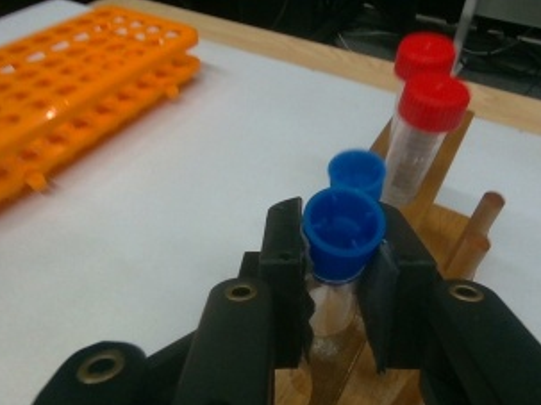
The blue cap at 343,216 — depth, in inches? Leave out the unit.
3.4
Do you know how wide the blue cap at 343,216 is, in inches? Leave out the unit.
0.6
